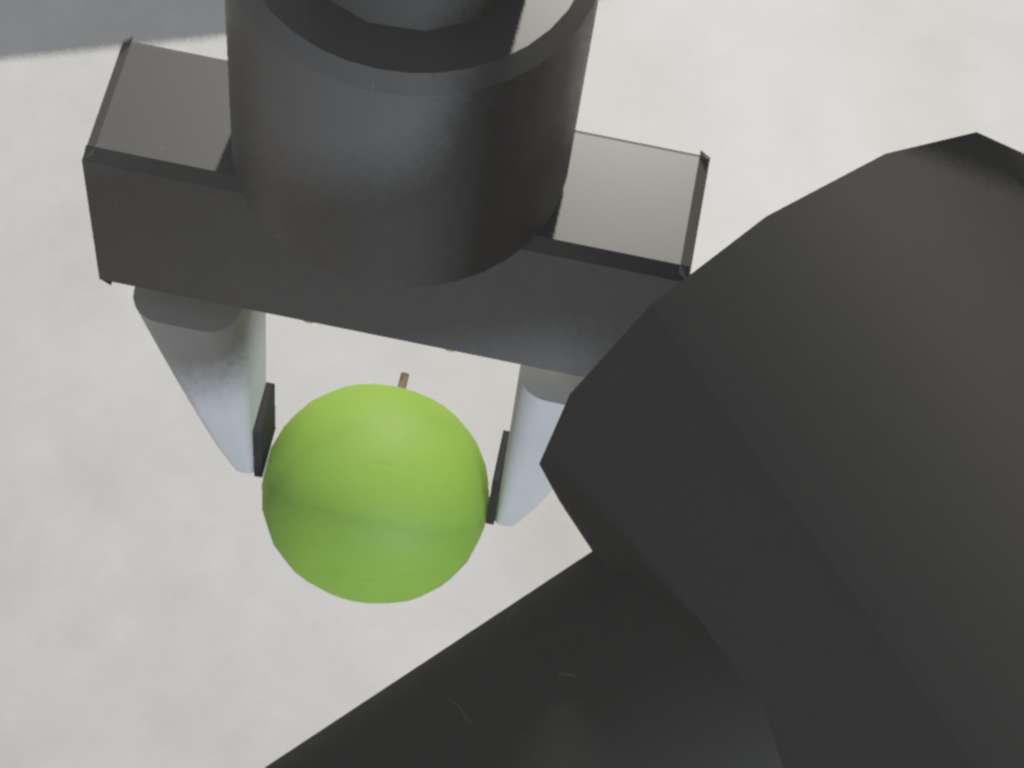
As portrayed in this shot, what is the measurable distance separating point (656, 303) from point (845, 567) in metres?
0.05

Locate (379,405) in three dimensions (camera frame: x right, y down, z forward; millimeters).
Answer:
(-35, 6, 601)

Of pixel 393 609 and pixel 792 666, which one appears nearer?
pixel 792 666

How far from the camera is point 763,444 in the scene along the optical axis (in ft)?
1.16

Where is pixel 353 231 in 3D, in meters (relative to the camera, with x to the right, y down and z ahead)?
(-0.032, -0.031, 0.451)

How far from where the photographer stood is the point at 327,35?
16.18 inches

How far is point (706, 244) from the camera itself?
1.05 m

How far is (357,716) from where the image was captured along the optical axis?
0.41m

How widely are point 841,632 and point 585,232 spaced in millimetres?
157

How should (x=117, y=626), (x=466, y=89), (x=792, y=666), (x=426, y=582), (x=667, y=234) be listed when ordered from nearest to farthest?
(x=792, y=666) < (x=466, y=89) < (x=667, y=234) < (x=426, y=582) < (x=117, y=626)

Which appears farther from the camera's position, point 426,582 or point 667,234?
point 426,582

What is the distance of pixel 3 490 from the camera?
1.00m

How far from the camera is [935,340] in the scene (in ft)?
1.15

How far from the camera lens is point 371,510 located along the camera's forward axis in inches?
23.18

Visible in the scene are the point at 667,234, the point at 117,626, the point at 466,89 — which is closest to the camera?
the point at 466,89

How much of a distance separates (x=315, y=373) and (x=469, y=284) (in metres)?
0.53

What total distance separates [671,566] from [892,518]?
4.2cm

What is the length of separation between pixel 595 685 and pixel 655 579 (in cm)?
2.0

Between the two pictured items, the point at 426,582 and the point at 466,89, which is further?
the point at 426,582

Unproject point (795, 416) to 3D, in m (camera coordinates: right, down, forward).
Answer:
(0.044, 0.005, 0.351)

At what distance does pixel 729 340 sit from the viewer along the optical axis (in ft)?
1.17

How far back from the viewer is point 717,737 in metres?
0.36

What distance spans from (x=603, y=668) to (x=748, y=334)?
0.06m
